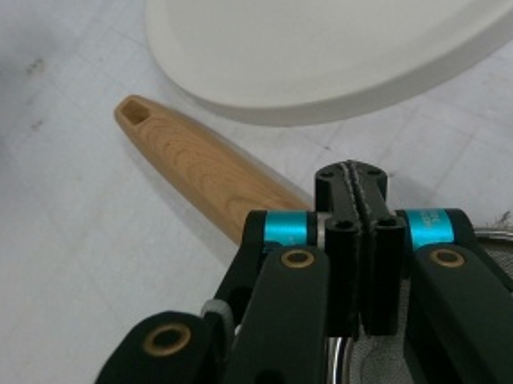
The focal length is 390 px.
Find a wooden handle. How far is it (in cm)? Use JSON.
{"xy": [226, 185], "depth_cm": 12.1}
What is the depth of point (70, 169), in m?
0.194
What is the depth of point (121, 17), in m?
0.230
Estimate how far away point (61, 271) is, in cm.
16.9
